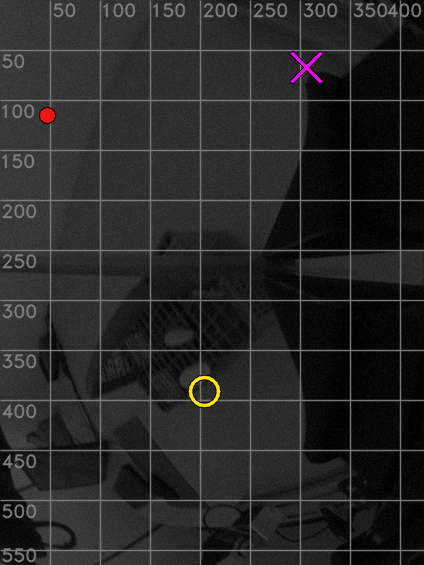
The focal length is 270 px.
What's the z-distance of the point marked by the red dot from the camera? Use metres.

About 0.450 metres.

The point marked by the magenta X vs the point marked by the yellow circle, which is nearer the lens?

The point marked by the magenta X.

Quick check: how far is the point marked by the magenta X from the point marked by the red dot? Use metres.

About 0.563 metres.

